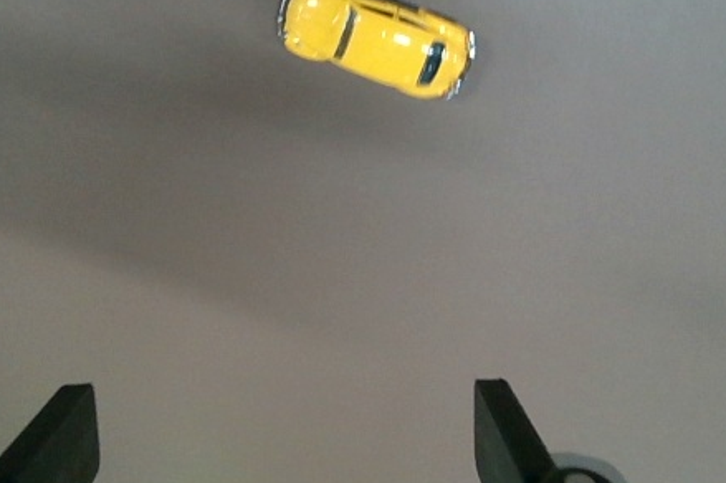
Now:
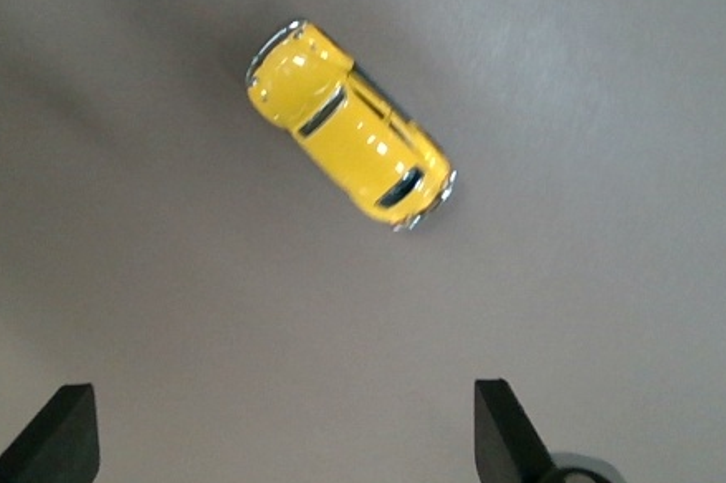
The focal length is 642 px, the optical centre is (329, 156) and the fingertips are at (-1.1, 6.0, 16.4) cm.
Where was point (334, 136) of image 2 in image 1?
[362, 48]
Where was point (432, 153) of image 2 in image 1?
[445, 25]
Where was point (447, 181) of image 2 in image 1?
[468, 42]
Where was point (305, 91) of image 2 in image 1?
[326, 24]
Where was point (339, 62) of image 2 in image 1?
out of view
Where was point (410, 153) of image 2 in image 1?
[427, 33]
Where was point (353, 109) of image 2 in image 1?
[366, 21]
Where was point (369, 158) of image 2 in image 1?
[398, 52]
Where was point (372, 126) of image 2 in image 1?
[390, 27]
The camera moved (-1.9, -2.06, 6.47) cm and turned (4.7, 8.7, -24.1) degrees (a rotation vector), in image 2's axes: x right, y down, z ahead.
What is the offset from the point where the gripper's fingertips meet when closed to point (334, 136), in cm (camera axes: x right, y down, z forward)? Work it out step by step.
In image 1: (362, 48)
Lens distortion: small
With the camera's turn undone = (362, 48) rotated by (-4.7, -8.7, 24.1) degrees = (297, 103)
Parallax in x = 297 - 334 = -37 px
Pixels from centre = 297 - 329 = -32 px
Depth = (focal length * move right - pixels from centre * move ahead) / parallax = (642 * (-1.9) - (-32) * 6.47) / (-37) = (-1219.8 - (-207.04)) / (-37) = -1012.76 / (-37) = 27.4 cm
Right of the camera = (x - centre x) * depth / focal length = (334 - 329) * 27.4 / 642 = 0.2 cm
Down from the camera = (y - centre y) * depth / focal length = (136 - 156) * 27.4 / 642 = -0.9 cm
From the fingertips = (right, down, depth) - fingertips = (0.2, -0.9, 27.4) - (-1.1, 6.0, 16.4) = (1.3, -6.9, 11.0) cm
Would closing now pinch that exact spot? no
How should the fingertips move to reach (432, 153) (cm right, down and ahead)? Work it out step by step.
In image 1: (445, 25)
Lens distortion: small
With the camera's turn undone = (445, 25) rotated by (-4.7, -8.7, 24.1) degrees = (379, 117)
Parallax in x = 379 - 432 = -53 px
Pixels from centre = 379 - 329 = 50 px
Depth = (focal length * move right - pixels from centre * move ahead) / parallax = (642 * (-1.9) - 50 * 6.47) / (-53) = (-1219.8 - 323.5) / (-53) = -1543.3 / (-53) = 29.1 cm
Right of the camera = (x - centre x) * depth / focal length = (432 - 329) * 29.1 / 642 = 4.7 cm
Down from the camera = (y - centre y) * depth / focal length = (153 - 156) * 29.1 / 642 = -0.1 cm
From the fingertips = (right, down, depth) - fingertips = (4.7, -0.1, 29.1) - (-1.1, 6.0, 16.4) = (5.8, -6.1, 12.7) cm
Would closing now pinch that exact spot? no
